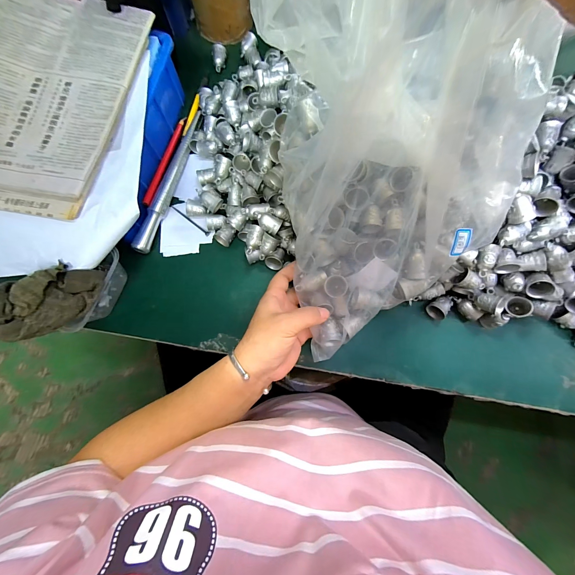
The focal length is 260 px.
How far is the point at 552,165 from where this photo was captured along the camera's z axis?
0.949 feet

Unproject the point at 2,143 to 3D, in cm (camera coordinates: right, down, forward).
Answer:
(-32.4, -16.4, 29.9)

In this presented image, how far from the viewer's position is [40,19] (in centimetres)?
31.9

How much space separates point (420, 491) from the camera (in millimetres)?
176

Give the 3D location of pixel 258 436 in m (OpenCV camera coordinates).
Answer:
(-0.026, 0.133, 0.234)

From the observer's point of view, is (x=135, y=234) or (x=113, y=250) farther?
(x=135, y=234)

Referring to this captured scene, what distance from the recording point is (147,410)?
0.838 feet

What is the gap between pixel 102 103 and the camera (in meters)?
0.306

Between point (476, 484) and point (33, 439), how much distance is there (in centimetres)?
165.2

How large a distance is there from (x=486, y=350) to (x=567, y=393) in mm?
102

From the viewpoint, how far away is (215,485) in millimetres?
182

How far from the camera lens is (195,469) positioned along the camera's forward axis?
0.634ft

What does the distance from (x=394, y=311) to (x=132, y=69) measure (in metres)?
0.448

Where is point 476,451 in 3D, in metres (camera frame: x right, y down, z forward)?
(0.659, 0.573, 0.917)

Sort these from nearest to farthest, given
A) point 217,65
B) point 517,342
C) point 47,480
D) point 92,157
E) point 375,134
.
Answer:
1. point 375,134
2. point 47,480
3. point 92,157
4. point 517,342
5. point 217,65

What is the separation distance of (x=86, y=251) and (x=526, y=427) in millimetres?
1362

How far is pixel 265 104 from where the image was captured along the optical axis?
0.354m

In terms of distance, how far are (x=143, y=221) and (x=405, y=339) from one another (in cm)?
39.2

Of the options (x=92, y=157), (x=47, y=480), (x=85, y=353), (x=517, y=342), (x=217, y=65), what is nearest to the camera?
(x=47, y=480)

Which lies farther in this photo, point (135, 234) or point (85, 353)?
point (85, 353)

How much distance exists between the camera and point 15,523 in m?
0.168

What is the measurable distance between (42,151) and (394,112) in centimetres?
36.9

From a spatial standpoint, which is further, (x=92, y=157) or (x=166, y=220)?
(x=166, y=220)
